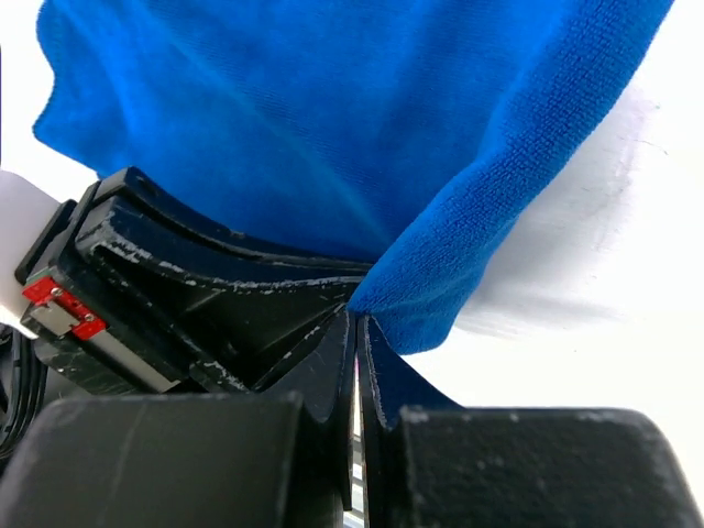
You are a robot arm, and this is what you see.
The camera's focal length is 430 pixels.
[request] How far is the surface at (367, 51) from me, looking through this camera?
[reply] From the lens, the surface at (367, 51) is about 15.6 cm away.
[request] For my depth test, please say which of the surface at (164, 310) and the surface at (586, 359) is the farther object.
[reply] Depth comparison of the surface at (164, 310) and the surface at (586, 359): the farther is the surface at (586, 359).
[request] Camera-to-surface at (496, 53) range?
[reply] The range from the camera to the surface at (496, 53) is 13.8 cm.
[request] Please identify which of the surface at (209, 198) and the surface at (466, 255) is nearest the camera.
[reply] Comparing how far the surface at (209, 198) and the surface at (466, 255) are from the camera, the nearer is the surface at (466, 255).
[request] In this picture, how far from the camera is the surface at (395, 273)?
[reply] The scene depth at the surface at (395, 273) is 13.3 cm.
